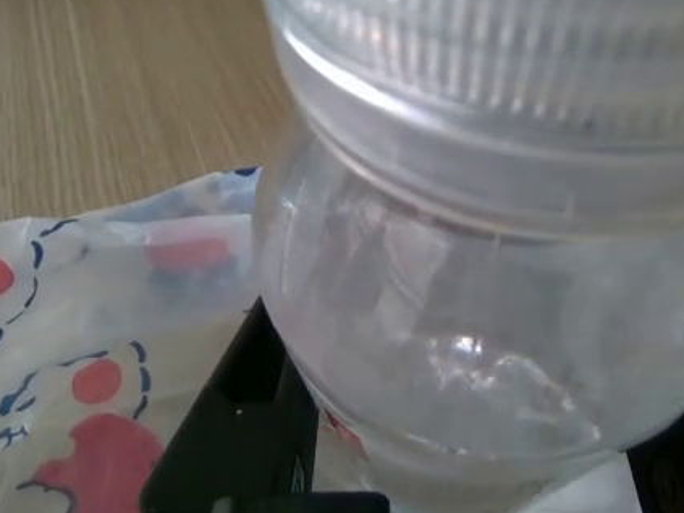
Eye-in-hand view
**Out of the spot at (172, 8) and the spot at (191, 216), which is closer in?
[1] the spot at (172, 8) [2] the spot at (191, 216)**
2

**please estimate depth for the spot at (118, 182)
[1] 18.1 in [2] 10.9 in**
2

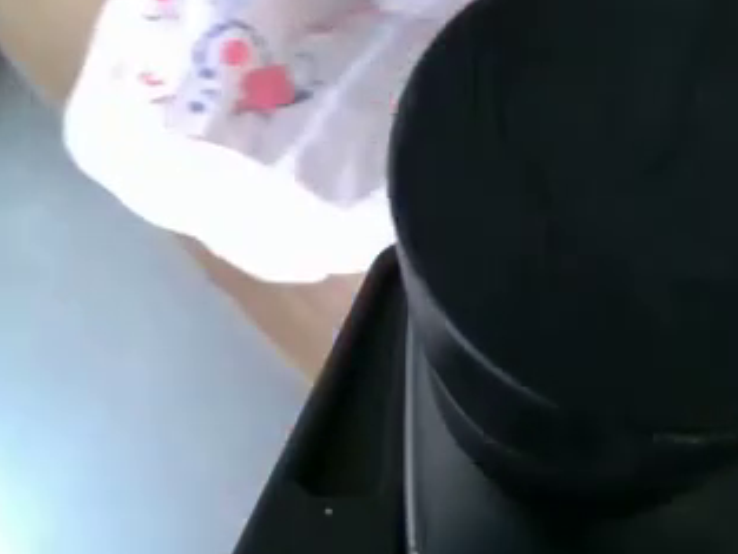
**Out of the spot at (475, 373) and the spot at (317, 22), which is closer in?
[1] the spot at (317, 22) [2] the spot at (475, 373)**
2

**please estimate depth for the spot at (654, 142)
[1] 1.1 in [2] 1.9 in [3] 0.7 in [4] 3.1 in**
2

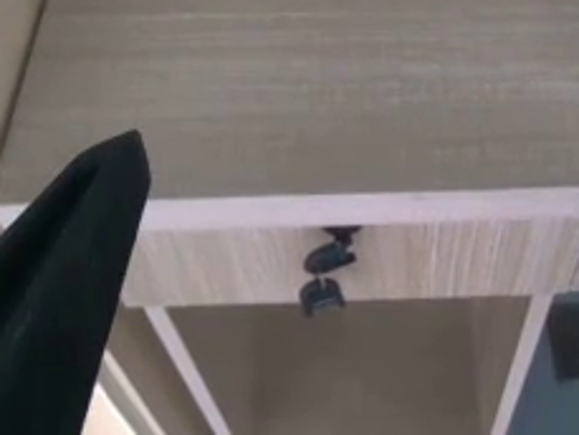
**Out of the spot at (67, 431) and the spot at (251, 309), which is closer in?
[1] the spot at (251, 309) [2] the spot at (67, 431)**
2

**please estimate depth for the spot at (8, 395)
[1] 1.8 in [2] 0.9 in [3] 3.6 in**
3

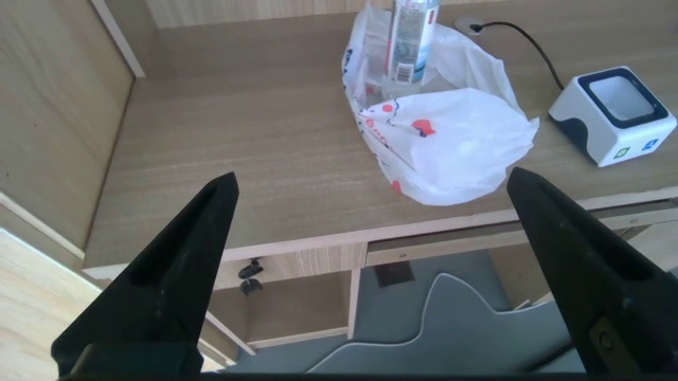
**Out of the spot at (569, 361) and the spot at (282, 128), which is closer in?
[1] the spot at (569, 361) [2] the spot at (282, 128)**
2

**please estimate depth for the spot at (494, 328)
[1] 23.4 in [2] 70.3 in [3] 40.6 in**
3

